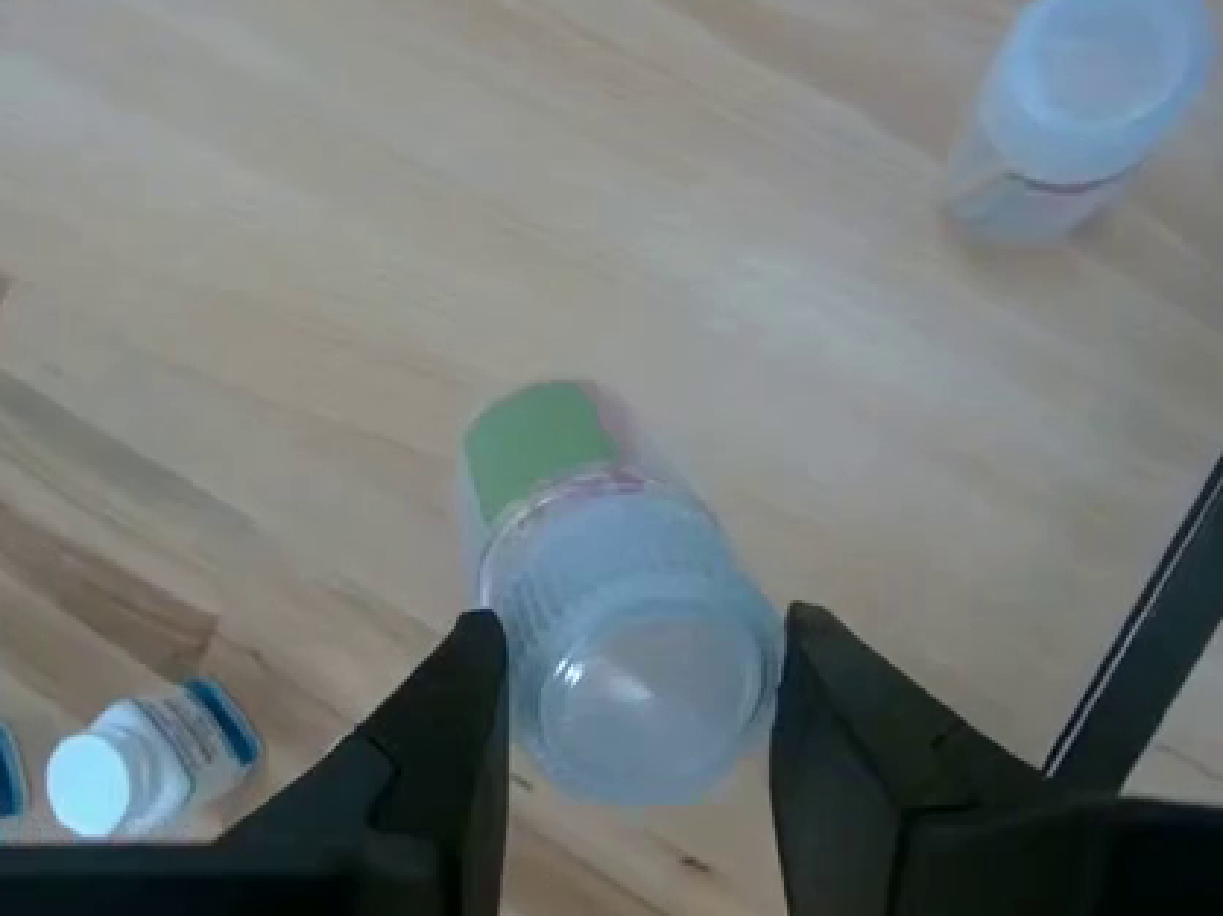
Is the white bottle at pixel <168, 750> wider than 7 cm across?
Answer:
No
Horizontally speaking, does the round white cap at pixel <89, 771> need to move left or right to be in the middle of the image?
Answer:
Right
To move the white bottle at pixel <168, 750> onto the spot where the round white cap at pixel <89, 771> is, which way and how far in camera left/right, up/down and forward/back?
Answer:
Left by 2.4 cm, down by 0.3 cm and back by 1.7 cm
